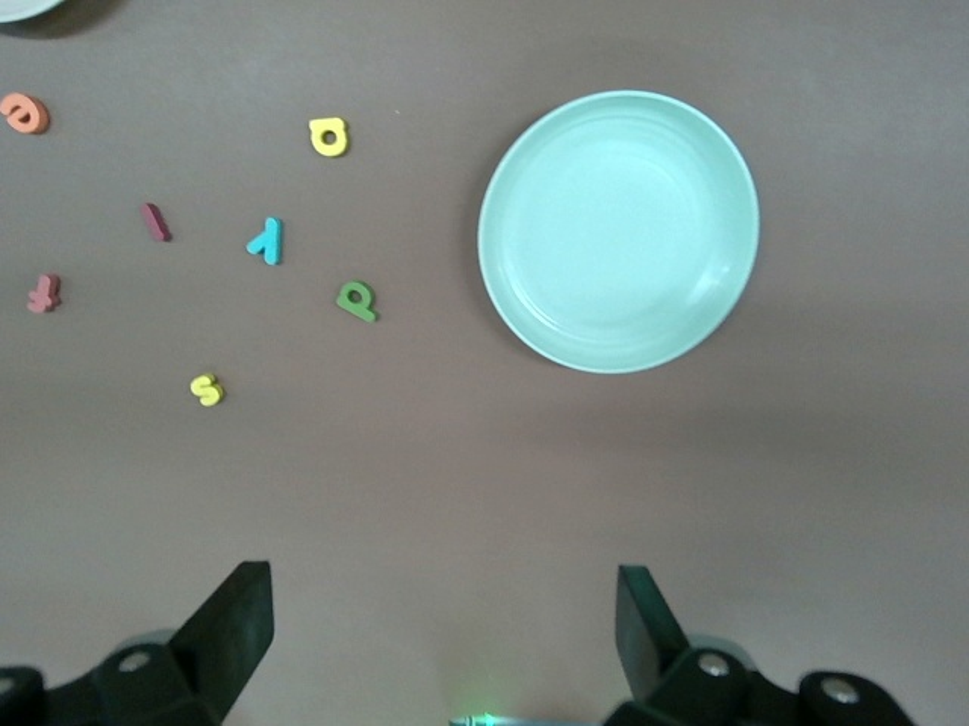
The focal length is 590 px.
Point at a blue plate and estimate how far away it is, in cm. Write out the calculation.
Location: (621, 223)
Endpoints: (618, 91), (618, 372)
Size in pixels = 372 - 91 = 281 px
Physical size ≈ 20.0 cm
Distance from the camera = focal length × physical size / size in pixels = 590 × 20.0 / 281 = 42.0 cm
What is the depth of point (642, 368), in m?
0.45
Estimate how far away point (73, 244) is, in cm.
45.3
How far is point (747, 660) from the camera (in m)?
0.57
